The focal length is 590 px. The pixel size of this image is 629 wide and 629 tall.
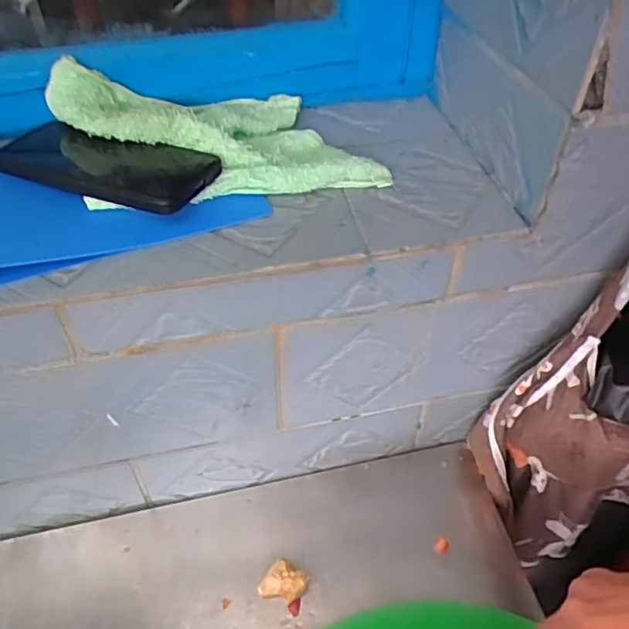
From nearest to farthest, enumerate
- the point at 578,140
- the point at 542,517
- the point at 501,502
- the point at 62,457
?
the point at 578,140 < the point at 62,457 < the point at 501,502 < the point at 542,517

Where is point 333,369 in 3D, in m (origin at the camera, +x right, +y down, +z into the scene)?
(0.016, 0.047, 0.494)

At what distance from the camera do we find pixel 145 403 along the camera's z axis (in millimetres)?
470

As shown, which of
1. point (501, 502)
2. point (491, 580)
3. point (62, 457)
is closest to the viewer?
point (62, 457)

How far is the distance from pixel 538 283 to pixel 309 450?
0.269 meters

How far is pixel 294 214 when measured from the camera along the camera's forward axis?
17.25 inches

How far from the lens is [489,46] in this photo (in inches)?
17.52

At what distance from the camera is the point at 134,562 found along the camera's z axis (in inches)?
21.94

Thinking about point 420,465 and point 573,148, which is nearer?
point 573,148

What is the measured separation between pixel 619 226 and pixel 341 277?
219mm

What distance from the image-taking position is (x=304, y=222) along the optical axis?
1.419 feet

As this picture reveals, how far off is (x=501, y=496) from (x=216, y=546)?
0.293 m

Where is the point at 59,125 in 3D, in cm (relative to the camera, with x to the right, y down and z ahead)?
(-21.1, -15.7, 48.6)

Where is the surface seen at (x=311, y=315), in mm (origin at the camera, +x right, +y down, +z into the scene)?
(-2, 1, 441)

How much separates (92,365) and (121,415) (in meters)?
0.066

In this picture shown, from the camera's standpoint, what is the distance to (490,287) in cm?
46.6

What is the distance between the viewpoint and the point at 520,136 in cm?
42.2

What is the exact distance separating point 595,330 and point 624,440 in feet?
0.294

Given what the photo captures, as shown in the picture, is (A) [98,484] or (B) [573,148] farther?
(A) [98,484]

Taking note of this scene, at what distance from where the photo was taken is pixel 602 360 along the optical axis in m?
0.447

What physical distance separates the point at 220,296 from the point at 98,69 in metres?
0.224

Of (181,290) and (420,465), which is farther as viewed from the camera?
(420,465)

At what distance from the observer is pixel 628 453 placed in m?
0.462
